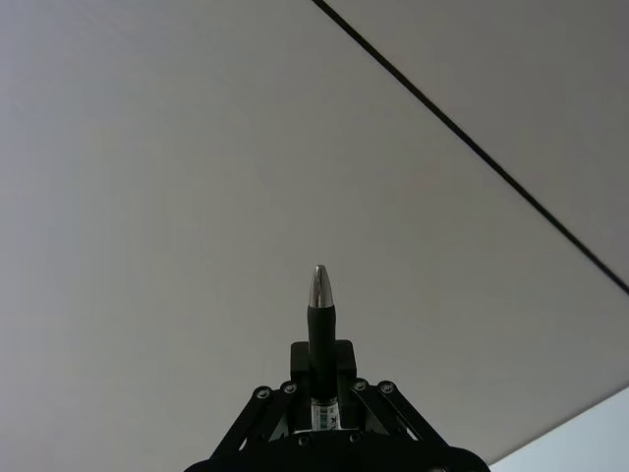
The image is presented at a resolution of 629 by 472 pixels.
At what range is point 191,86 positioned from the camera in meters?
0.27

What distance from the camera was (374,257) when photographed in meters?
0.30

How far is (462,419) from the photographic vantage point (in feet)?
1.16

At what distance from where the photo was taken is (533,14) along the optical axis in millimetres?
226

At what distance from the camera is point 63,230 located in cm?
32.5

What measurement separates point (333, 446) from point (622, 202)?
0.889 feet

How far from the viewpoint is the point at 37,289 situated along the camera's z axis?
35.4cm

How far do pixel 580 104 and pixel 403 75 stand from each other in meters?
0.11

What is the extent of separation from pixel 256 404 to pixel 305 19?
0.733 ft

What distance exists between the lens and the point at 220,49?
10.05 inches

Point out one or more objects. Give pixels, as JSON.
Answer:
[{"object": "thin black cable", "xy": [475, 146]}]

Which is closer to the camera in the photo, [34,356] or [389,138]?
[389,138]

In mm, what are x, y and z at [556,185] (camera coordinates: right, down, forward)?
(167, -35, 262)

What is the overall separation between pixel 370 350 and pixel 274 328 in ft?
0.28

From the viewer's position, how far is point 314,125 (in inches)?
10.51

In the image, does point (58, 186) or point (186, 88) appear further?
point (58, 186)

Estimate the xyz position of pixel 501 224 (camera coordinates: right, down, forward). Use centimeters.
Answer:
(13.7, -0.8, 27.8)
